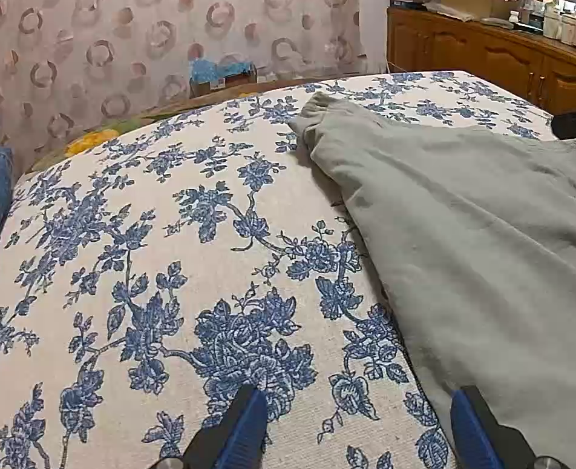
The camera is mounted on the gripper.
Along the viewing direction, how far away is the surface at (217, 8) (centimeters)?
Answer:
166.0
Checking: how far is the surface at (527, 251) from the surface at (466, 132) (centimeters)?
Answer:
13.6
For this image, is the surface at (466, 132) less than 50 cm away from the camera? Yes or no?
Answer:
yes
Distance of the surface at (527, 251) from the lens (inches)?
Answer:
5.7
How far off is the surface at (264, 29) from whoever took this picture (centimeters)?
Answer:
178.4
